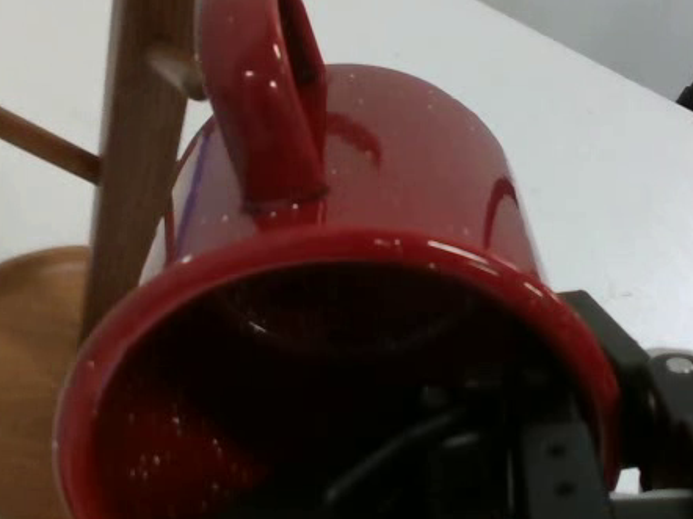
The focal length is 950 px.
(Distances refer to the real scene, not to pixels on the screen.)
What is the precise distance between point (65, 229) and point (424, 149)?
365mm

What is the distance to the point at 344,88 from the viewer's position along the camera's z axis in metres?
0.180

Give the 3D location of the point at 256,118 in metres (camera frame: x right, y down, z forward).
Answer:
(-0.013, -0.020, 0.133)

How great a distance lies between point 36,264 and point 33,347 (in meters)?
0.043

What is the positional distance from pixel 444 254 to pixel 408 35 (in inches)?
23.37

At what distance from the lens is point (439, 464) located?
13.9 centimetres

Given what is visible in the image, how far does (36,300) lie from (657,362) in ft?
1.128

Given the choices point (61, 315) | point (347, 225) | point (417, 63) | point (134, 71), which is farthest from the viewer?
point (417, 63)

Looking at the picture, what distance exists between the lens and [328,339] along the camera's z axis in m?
0.223

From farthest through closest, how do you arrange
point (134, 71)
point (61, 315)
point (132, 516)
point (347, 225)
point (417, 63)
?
1. point (417, 63)
2. point (61, 315)
3. point (134, 71)
4. point (132, 516)
5. point (347, 225)

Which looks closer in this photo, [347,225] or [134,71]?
[347,225]

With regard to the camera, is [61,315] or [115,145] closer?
[115,145]

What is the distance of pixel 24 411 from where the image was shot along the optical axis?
40.2 centimetres

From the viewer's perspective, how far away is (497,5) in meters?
1.165

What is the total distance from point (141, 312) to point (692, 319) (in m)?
0.485

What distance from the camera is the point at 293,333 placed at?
0.728 ft

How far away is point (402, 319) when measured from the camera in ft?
0.728

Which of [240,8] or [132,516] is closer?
[240,8]

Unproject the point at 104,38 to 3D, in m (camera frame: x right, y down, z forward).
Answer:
(-0.151, -0.139, 0.603)

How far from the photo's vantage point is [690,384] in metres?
0.141

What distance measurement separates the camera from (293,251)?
0.129 meters

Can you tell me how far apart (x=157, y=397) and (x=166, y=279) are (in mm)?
57

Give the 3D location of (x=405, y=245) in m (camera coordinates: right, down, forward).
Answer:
(0.008, -0.002, 0.130)
